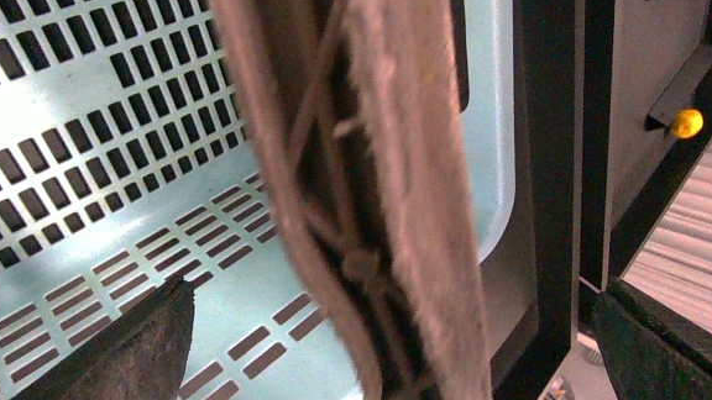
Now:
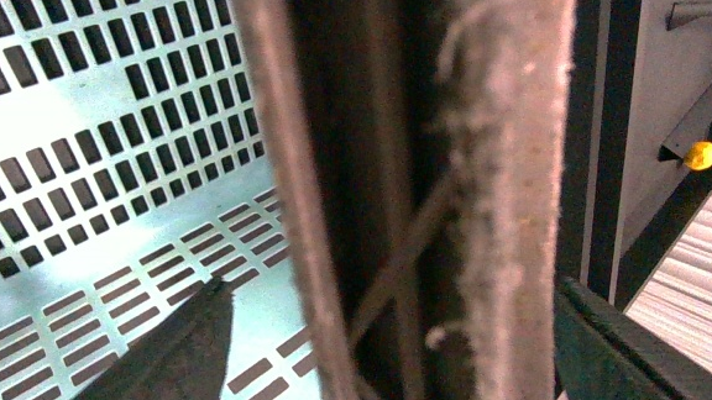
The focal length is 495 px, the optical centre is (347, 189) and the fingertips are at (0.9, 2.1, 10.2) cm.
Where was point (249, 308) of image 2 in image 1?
[244, 282]
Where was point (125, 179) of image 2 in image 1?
[117, 167]
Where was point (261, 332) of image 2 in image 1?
[257, 303]
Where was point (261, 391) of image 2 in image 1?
[260, 357]
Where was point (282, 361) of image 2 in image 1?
[279, 327]
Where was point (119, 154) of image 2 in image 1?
[109, 142]
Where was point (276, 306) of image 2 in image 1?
[269, 279]
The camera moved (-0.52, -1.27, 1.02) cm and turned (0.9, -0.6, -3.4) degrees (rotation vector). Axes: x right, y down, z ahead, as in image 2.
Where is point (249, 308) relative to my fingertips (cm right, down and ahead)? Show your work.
In image 1: (244, 282)
Lens distortion: small
With the camera's turn undone = (244, 282) rotated by (-0.9, 0.6, 3.4) degrees = (244, 284)
Parallax in y = 284 - 308 = -24 px
Pixels from centre = 284 - 189 = 95 px
Depth = (focal length × move down - pixels from centre × move ahead) / parallax = (495 × (-1.27) - 95 × 1.02) / (-24) = (-628.65 - 96.9) / (-24) = -725.55 / (-24) = 30.2 cm
Right of the camera = (x - centre x) × depth / focal length = (249 - 347) × 30.2 / 495 = -6.0 cm
Down from the camera = (y - centre y) × depth / focal length = (308 - 189) × 30.2 / 495 = 7.3 cm
From the fingertips = (right, down, depth) - fingertips = (-6.0, 7.3, 30.2) - (0.9, 2.1, 10.2) = (-6.9, 5.2, 20.0) cm
Is that point where the fingertips would close? no
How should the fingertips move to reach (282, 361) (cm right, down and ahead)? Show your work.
In image 1: (279, 327)
Lens distortion: small
With the camera's turn undone = (279, 327) rotated by (-0.9, 0.6, 3.4) degrees = (276, 331)
Parallax in y = 331 - 361 = -30 px
Pixels from centre = 331 - 189 = 142 px
Depth = (focal length × move down - pixels from centre × move ahead) / parallax = (495 × (-1.27) - 142 × 1.02) / (-30) = (-628.65 - 144.84) / (-30) = -773.49 / (-30) = 25.8 cm
Right of the camera = (x - centre x) × depth / focal length = (282 - 347) × 25.8 / 495 = -3.4 cm
Down from the camera = (y - centre y) × depth / focal length = (361 - 189) × 25.8 / 495 = 9.0 cm
From the fingertips = (right, down, depth) - fingertips = (-3.4, 9.0, 25.8) - (0.9, 2.1, 10.2) = (-4.3, 6.9, 15.6) cm
Is that point where the fingertips would close? no
